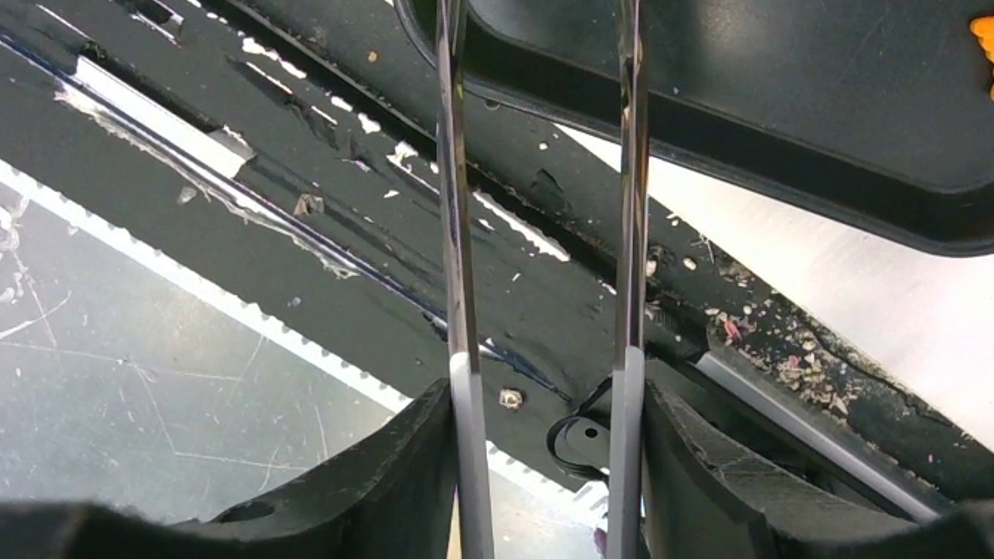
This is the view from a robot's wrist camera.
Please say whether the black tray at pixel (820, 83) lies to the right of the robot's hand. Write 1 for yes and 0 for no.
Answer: 1
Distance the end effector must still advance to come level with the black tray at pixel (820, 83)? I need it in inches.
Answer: 4.8 in.
